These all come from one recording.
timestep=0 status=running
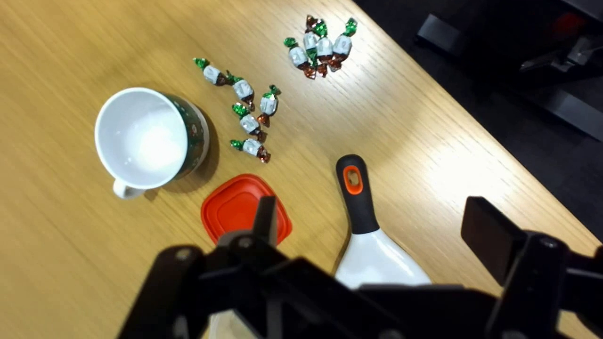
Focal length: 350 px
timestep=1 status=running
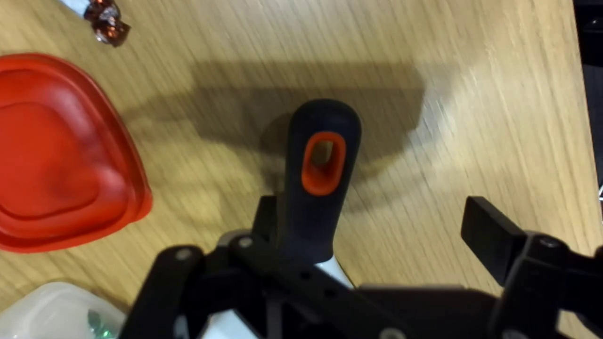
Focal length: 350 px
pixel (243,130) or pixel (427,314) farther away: pixel (243,130)
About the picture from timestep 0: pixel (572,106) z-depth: 1012 mm
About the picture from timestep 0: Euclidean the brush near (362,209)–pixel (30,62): 538 mm
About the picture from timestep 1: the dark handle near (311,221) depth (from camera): 201 mm
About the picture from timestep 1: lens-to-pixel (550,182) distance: 225 mm
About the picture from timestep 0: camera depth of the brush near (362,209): 437 mm
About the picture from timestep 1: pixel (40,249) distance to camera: 221 mm
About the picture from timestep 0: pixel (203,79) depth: 479 mm
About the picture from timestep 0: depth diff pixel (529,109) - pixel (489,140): 704 mm
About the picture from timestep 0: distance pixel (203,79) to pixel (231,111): 60 mm
